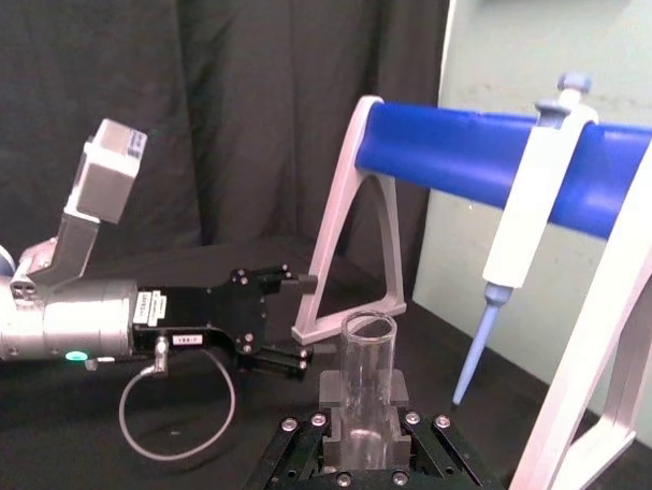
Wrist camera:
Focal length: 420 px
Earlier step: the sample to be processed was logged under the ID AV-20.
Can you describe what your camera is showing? A clear, empty-looking tube is held in a black gripper, with another robot arm on the left and a pipette hanging from a blue and white stand on the right, in front of a dark curtain.
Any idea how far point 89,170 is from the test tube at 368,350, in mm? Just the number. 173
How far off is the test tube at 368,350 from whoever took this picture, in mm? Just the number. 132
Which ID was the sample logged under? The sample was logged under the ID AV-20.
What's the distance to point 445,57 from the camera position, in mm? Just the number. 851
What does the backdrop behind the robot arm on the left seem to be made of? Dark fabric
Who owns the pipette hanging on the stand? I can't tell from the photo.
